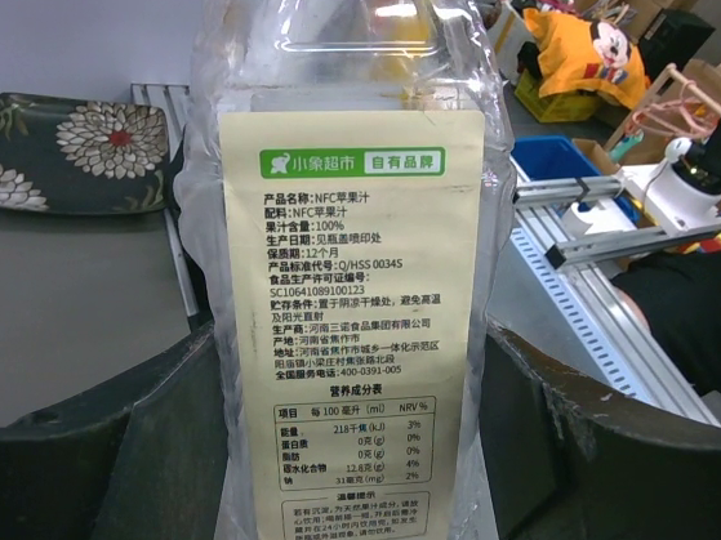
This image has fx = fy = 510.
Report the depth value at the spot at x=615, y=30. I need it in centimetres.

257.3 centimetres

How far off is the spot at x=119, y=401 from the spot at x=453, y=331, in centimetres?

6.7 centimetres

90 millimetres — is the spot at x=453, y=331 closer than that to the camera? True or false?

false

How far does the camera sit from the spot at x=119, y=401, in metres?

0.083 metres

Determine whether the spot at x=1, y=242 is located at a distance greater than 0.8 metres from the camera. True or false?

false

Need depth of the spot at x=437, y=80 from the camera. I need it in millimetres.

98 millimetres

